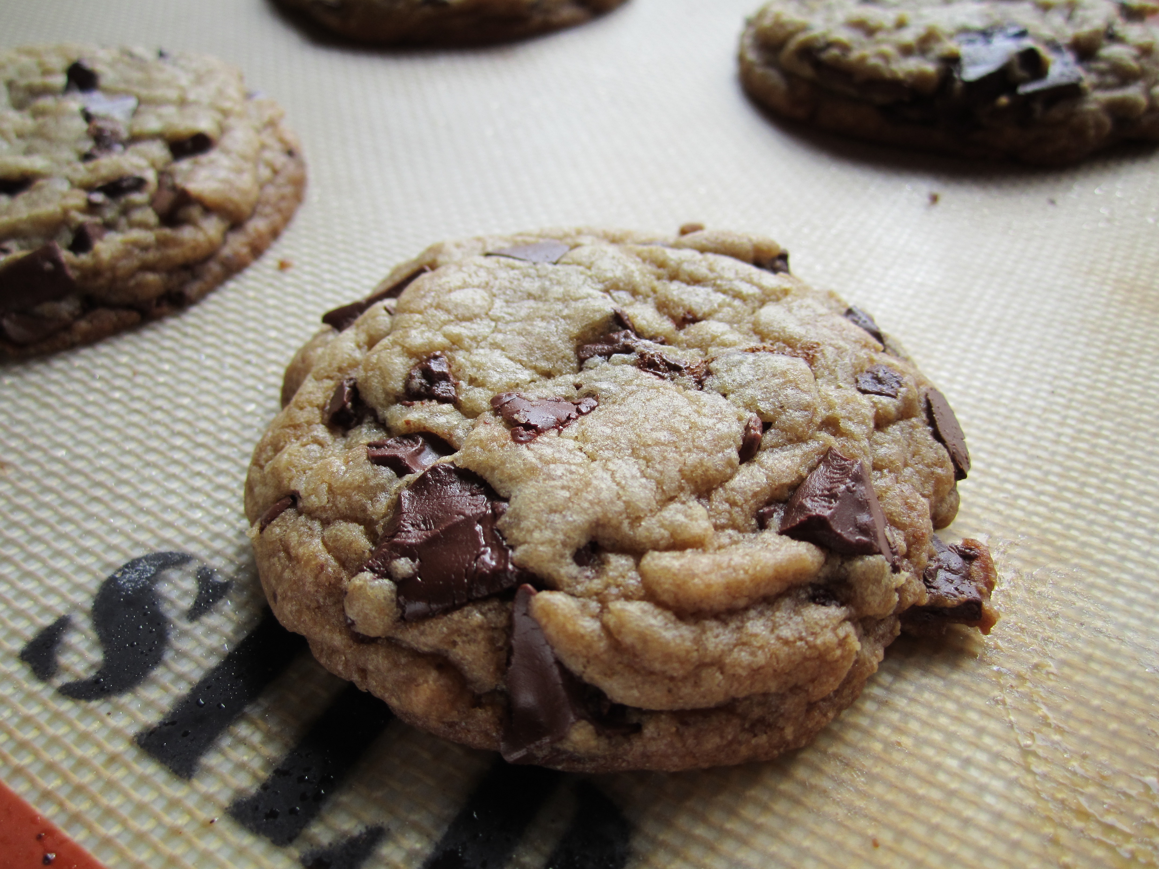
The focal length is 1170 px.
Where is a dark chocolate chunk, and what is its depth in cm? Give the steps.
Pixel: (534, 687)
Edge pixels: (527, 585), (539, 750)
Size in pixels = √((539 − 527)² + (750 − 585)²) = 165 px
True size ≈ 1.9 cm
Depth = focal length × true size ÷ size in pixels = 1170 × 1.9 ÷ 165 = 13.5 cm
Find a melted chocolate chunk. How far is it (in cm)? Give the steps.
Pixel: (446, 544)
Edge pixels: (429, 615), (462, 469)
Size in pixels = √((462 − 429)² + (615 − 469)²) = 150 px
True size ≈ 1.8 cm
Depth = focal length × true size ÷ size in pixels = 1170 × 1.8 ÷ 150 = 14.0 cm
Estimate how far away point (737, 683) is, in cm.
13.6
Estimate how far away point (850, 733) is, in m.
0.149
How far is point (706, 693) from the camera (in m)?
0.135
